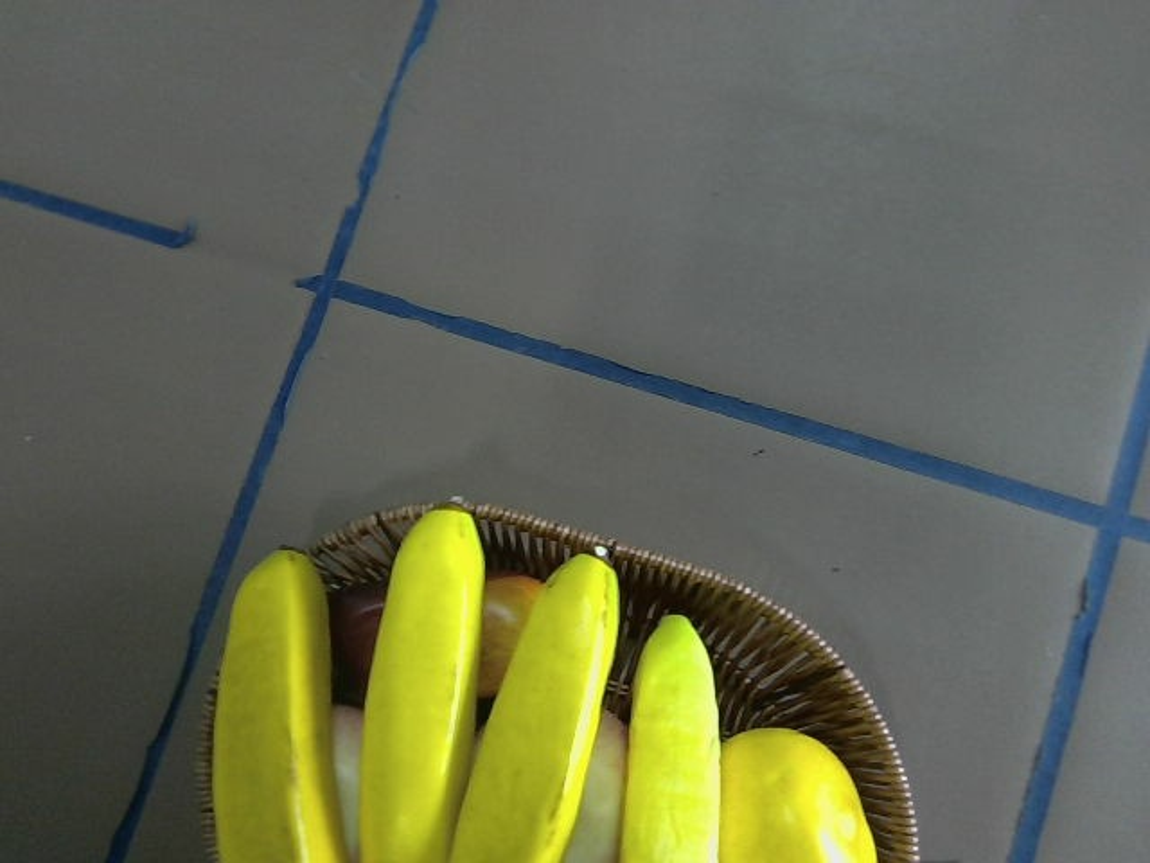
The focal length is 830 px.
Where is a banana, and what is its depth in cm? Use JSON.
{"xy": [529, 774], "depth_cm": 29.2}
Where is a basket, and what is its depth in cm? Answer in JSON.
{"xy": [780, 675], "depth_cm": 36.5}
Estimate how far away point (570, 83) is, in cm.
44.3
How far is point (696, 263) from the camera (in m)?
0.420
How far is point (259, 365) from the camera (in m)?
0.447
